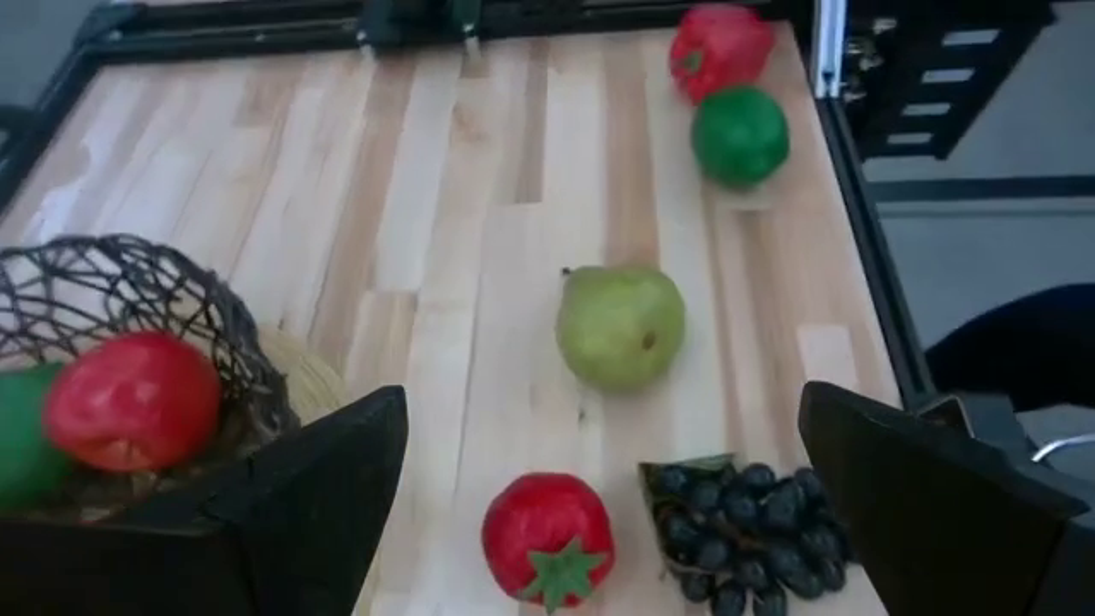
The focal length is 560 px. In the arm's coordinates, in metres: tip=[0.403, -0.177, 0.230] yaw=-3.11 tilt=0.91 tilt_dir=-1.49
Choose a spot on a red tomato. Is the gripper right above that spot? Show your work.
Red tomato: at (548, 539)
Where the gripper would land: (598, 556)
Gap right in the picture ≈ -0.024 m
Gap up in the picture ≈ 0.005 m
Picture right, in the arm's axes = (cos(yaw), sin(yaw)) = (cos(-3.11), sin(-3.11)) = (-1.000, -0.032)
Picture up, in the arm's axes = (-sin(yaw), cos(yaw)) = (0.032, -1.000)
Move = gap right × picture right + gap up × picture up = -0.024 × (-1.000, -0.032) + 0.005 × (0.032, -1.000) = (0.024, -0.004) m
Goal = tip + move = (0.403, -0.177) + (0.024, -0.004) = (0.427, -0.181) m
Distance to move = √(0.024² + (-0.004)²) = 0.024 m
Lined up (within 0.02 m)? 0.024 ≥ 0.02, so no
